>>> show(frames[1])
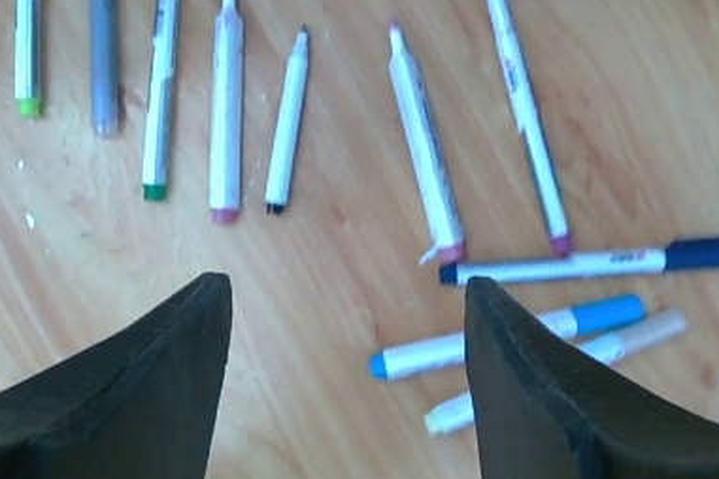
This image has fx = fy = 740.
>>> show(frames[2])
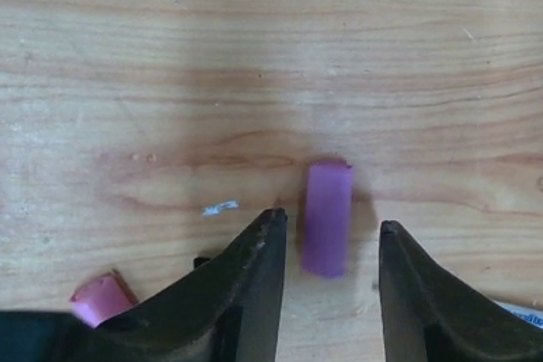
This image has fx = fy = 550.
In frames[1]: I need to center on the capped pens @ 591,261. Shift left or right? right
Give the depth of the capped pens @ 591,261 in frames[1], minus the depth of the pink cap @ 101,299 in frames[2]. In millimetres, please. 188
